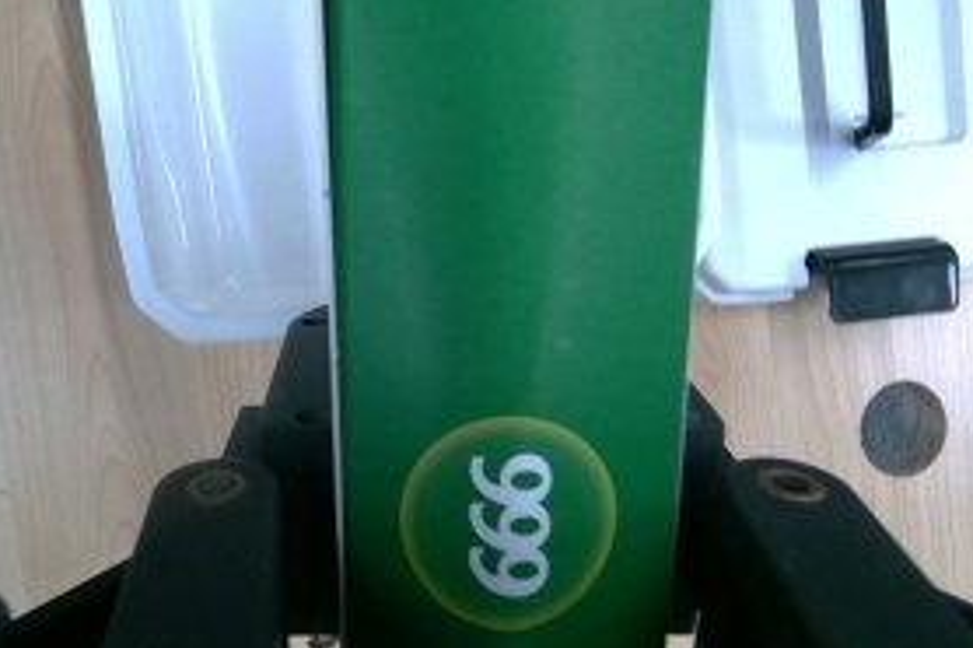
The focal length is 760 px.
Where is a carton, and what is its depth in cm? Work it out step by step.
Position in the image: (516, 169)
Opposite edges: (337, 325), (687, 325)
Size in pixels = 687 − 337 = 350 px
Actual size ≈ 3.0 cm
Distance = focal length × actual size / size in pixels = 760 × 3.0 / 350 = 6.5 cm
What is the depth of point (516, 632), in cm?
6.9
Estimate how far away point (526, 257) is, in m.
0.062
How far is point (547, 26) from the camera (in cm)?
5.9
